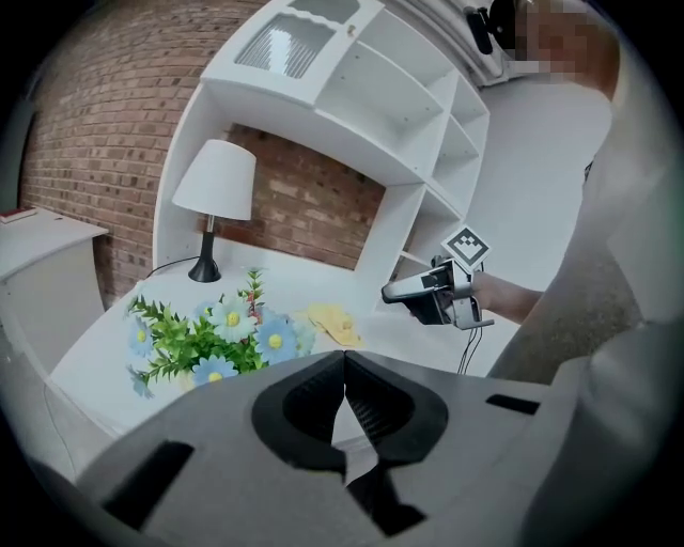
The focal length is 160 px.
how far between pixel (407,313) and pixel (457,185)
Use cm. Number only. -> 66.7
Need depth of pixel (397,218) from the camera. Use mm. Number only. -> 573
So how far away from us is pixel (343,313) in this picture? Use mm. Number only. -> 408
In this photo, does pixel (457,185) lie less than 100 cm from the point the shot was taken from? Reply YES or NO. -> YES
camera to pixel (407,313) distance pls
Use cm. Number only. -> 73.6
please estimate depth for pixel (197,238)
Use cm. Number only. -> 47.5
